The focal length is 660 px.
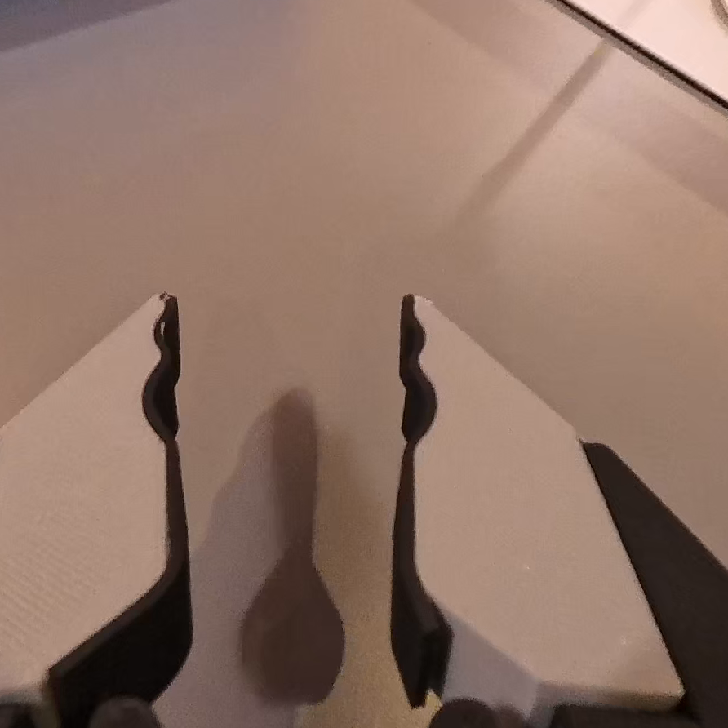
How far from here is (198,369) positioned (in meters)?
0.191

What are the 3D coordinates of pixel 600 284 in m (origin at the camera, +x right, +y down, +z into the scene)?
(0.079, -0.027, 0.237)

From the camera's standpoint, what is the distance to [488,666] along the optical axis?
0.067 metres

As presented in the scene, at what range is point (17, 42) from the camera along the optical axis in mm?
241

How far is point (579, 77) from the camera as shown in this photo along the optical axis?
29.1 centimetres

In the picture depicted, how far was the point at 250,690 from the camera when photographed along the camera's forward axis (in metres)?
0.153

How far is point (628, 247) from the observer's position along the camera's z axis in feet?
0.814

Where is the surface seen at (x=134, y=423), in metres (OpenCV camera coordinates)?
(-0.034, 0.009, 0.092)

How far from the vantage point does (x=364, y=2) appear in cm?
29.2

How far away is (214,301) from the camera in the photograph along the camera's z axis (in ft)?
0.667

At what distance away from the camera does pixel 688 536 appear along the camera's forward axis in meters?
0.083
